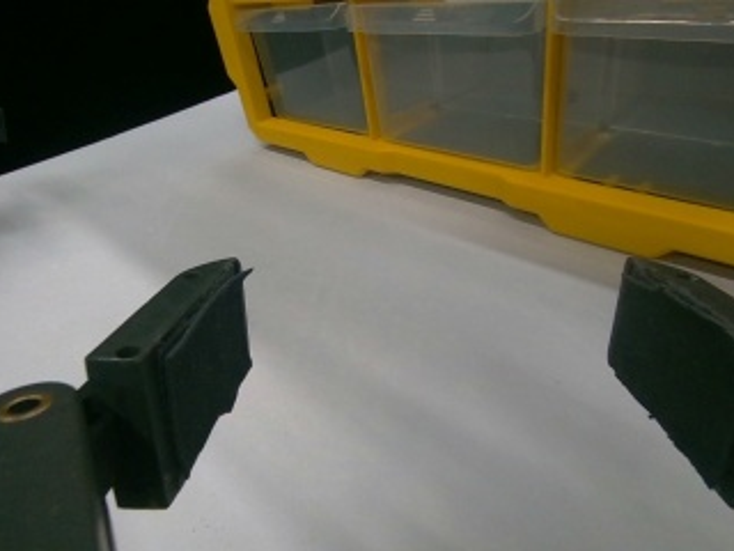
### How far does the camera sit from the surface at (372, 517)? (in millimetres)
roughly 146 millimetres

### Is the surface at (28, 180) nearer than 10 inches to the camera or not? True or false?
false

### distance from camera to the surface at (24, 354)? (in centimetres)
roughly 23.8 centimetres

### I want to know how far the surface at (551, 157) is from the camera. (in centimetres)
roughly 23.9 centimetres

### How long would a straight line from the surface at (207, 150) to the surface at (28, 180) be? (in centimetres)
roughly 15.5 centimetres

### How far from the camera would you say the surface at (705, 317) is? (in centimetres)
roughly 7.4 centimetres

